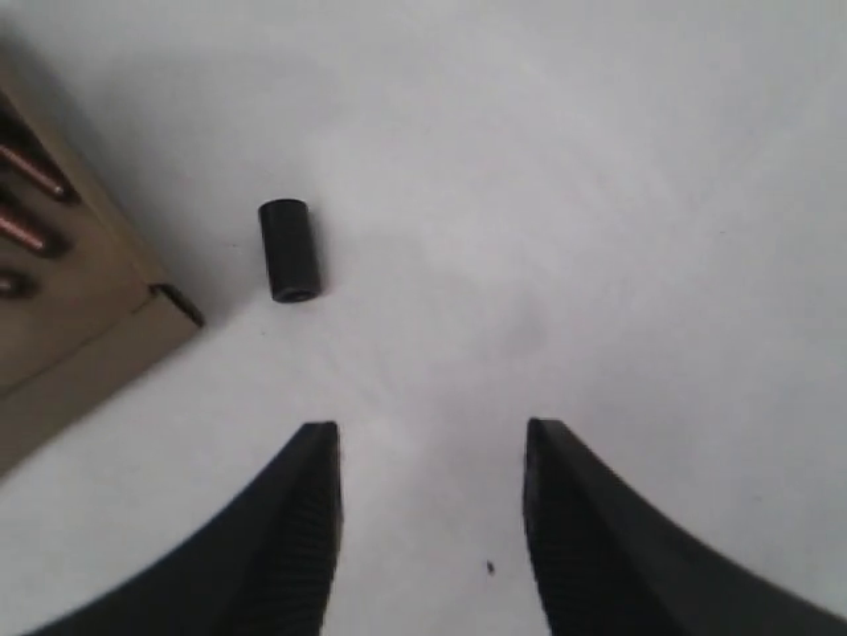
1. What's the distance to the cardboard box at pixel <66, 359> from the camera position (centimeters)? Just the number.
20.3
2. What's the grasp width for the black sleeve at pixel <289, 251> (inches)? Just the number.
0.8
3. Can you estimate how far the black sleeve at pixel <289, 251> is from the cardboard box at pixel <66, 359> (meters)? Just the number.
0.083
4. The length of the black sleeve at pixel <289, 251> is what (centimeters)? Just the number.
4.0
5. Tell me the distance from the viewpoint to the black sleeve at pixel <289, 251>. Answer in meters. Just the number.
0.249
